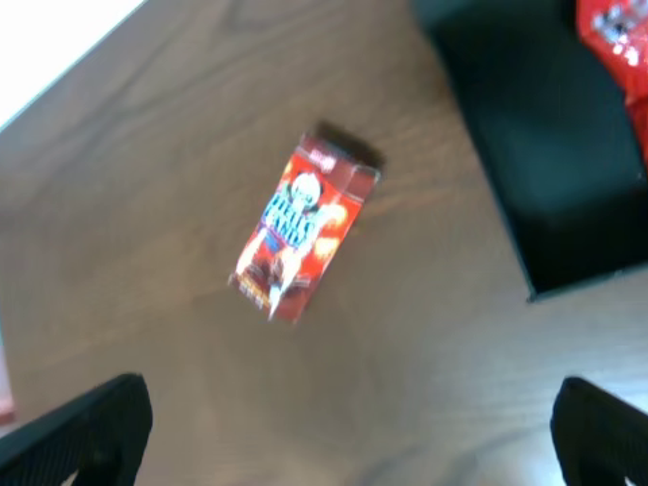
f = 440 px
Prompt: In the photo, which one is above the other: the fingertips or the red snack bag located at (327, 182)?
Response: the red snack bag located at (327, 182)

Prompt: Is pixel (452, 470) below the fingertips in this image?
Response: yes

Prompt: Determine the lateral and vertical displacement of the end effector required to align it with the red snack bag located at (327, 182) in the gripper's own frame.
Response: left 1.6 centimeters / down 3.5 centimeters

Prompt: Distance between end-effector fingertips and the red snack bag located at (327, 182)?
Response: 25.9 centimeters

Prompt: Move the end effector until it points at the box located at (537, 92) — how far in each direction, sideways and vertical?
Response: right 13.6 centimeters / up 3.2 centimeters

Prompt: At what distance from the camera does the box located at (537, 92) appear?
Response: 31.1 centimeters

